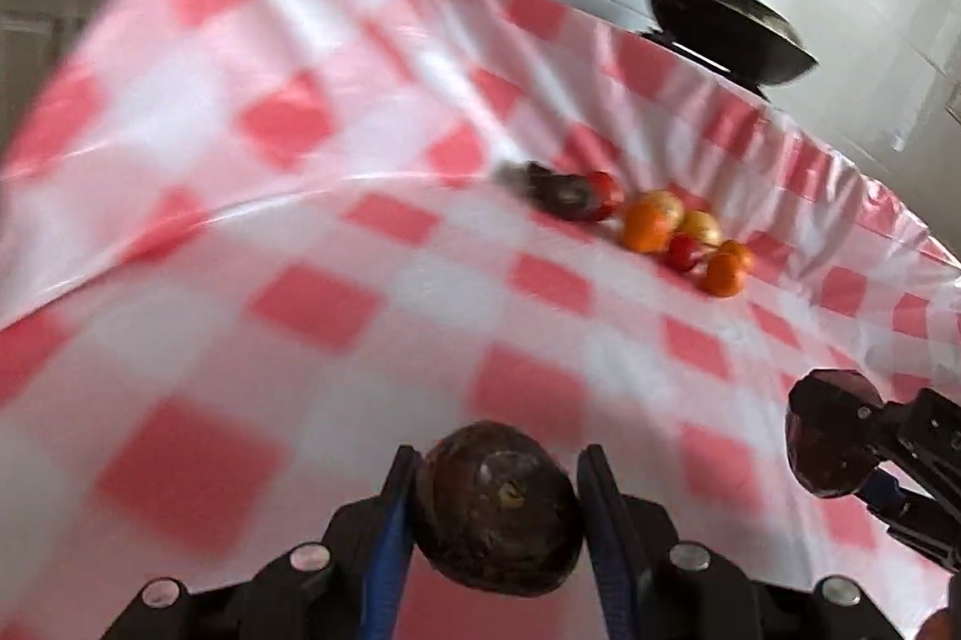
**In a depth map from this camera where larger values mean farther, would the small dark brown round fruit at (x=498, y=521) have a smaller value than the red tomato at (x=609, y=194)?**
yes

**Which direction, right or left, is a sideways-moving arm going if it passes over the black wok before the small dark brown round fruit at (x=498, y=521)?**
left

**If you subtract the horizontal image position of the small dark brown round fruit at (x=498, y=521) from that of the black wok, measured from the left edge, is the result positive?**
yes

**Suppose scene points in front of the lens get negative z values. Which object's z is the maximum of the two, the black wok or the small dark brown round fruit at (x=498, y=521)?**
the small dark brown round fruit

